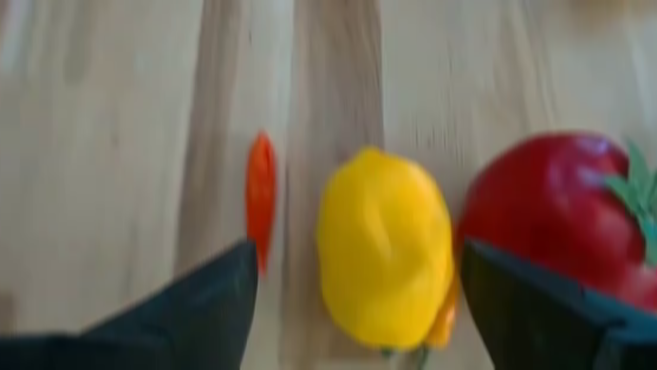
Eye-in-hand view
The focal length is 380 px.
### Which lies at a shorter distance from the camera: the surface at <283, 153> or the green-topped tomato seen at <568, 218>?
green-topped tomato seen at <568, 218>

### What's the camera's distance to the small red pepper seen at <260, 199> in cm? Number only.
15.7

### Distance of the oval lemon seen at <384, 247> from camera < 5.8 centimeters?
Nope.

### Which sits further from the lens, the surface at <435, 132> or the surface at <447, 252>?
surface at <435, 132>

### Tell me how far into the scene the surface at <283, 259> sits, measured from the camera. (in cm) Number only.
15.9

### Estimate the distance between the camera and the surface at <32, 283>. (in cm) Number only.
14.8

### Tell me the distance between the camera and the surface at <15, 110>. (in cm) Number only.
16.5

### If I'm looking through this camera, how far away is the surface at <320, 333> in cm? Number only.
15.3

